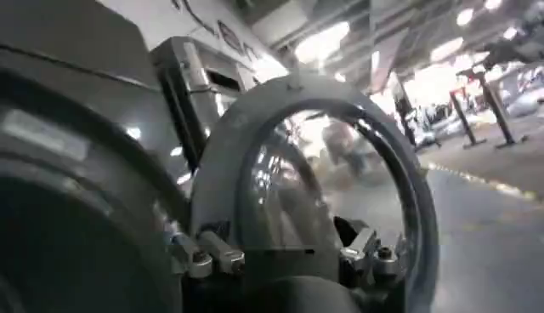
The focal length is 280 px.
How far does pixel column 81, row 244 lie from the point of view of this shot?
Approximately 27.5 cm.
